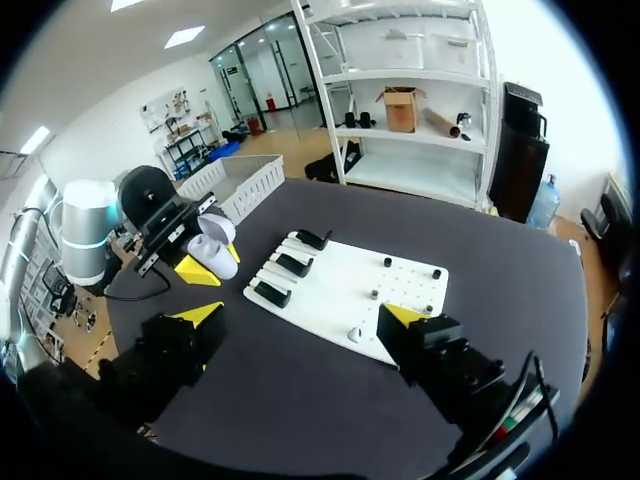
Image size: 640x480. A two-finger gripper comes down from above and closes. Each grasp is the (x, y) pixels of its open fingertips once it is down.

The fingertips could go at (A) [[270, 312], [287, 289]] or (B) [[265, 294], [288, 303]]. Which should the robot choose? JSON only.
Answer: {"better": "A", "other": "too_narrow"}

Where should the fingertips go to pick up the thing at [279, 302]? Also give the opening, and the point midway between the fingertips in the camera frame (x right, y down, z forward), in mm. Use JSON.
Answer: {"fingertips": [[268, 310], [283, 288]], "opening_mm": 43, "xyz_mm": [-46, 100, 308]}

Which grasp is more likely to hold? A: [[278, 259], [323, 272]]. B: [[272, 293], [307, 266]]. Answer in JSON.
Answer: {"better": "A", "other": "slips"}

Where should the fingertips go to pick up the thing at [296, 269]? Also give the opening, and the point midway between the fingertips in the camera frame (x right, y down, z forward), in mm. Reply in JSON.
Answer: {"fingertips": [[290, 279], [303, 260]], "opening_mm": 41, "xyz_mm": [-16, 59, 339]}

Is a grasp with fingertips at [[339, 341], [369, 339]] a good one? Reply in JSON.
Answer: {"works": true}

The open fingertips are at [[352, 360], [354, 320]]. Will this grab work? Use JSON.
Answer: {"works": true}

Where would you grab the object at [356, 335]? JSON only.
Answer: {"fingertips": [[340, 342], [368, 338]]}

